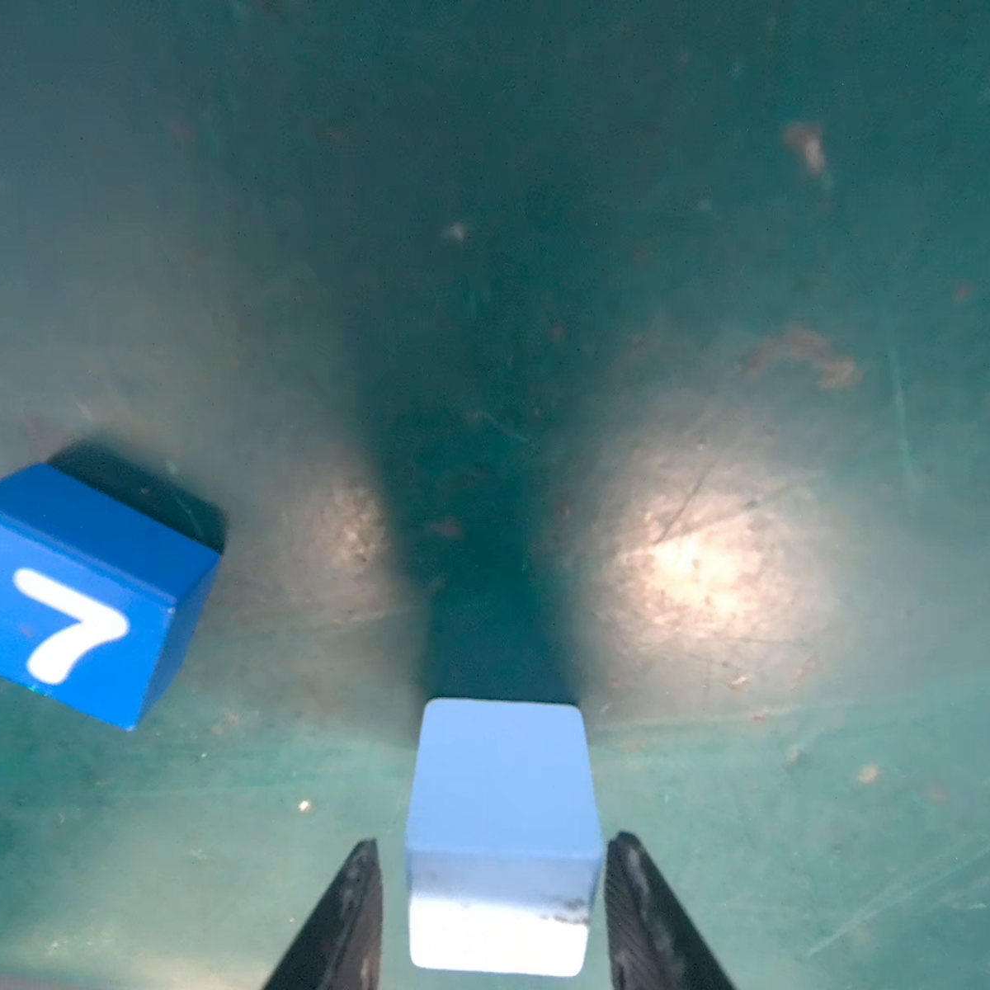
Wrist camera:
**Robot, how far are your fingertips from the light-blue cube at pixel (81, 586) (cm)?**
Around 7.5 cm, I'd say.

